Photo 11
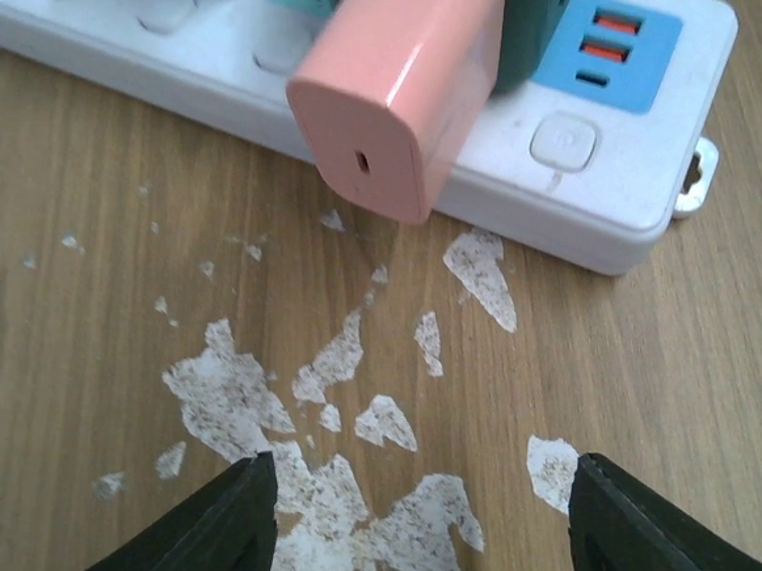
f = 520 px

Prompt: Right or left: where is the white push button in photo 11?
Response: right

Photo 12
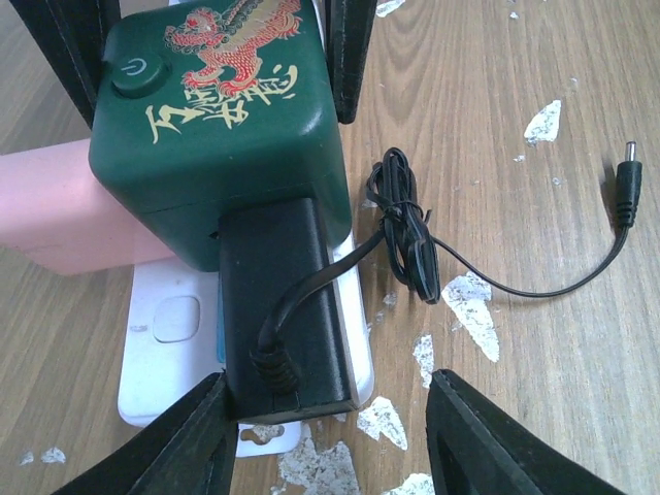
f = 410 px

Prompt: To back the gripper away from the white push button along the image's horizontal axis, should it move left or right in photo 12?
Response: right

